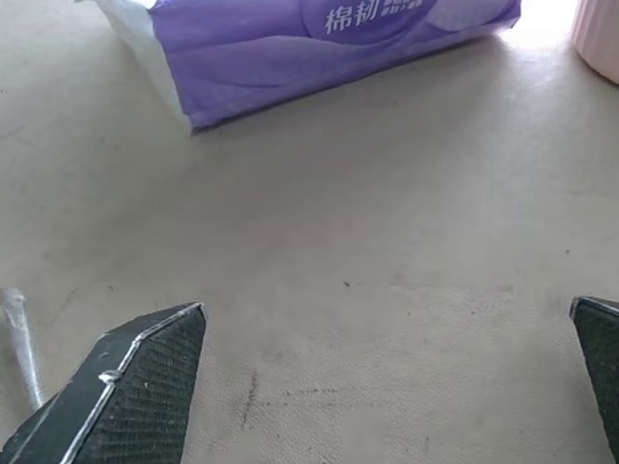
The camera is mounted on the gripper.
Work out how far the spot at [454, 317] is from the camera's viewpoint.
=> 10.9 centimeters
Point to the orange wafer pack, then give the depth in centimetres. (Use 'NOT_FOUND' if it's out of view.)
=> NOT_FOUND
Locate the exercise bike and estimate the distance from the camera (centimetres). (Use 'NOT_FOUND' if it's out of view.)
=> NOT_FOUND
